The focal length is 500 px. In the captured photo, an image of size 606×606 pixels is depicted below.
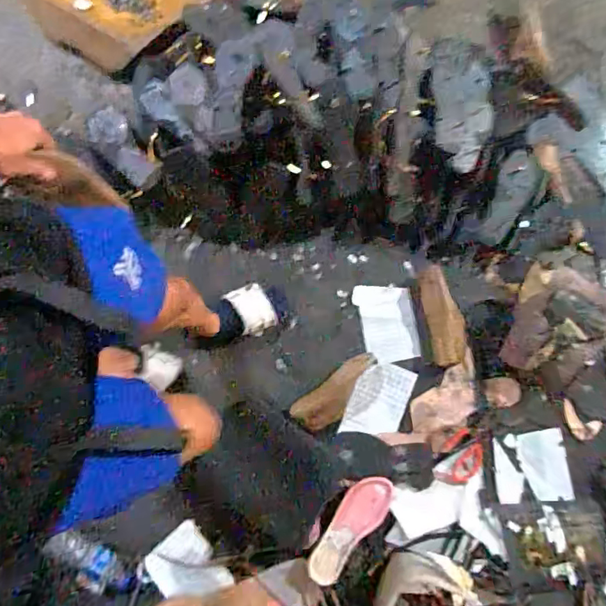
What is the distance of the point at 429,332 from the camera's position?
4.063 feet

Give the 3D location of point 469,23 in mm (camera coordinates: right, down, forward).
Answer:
(453, -761, 1254)

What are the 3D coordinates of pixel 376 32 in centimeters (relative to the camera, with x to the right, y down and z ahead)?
(16.9, -62.3, 106.8)

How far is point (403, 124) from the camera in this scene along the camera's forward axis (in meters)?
1.072

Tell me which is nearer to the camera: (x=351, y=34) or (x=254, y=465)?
(x=351, y=34)

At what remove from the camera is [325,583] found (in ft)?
3.994

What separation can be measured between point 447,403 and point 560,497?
1.061ft

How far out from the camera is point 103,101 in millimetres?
1344

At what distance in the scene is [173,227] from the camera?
1231 mm

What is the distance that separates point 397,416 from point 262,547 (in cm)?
40.8

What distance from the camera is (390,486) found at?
1219 mm

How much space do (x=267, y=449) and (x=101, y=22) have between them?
46.24 inches

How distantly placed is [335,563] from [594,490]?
2.005 feet

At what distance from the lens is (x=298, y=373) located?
1250 mm

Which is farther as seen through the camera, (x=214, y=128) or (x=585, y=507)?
(x=585, y=507)

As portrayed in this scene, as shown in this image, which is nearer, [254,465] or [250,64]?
[250,64]

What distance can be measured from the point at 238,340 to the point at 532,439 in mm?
724

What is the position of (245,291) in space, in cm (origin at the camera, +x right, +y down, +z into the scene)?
(-14.1, -3.8, 124.5)

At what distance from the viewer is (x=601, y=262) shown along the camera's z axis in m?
1.271

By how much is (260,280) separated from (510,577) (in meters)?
0.853

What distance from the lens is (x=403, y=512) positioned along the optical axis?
122.6 centimetres
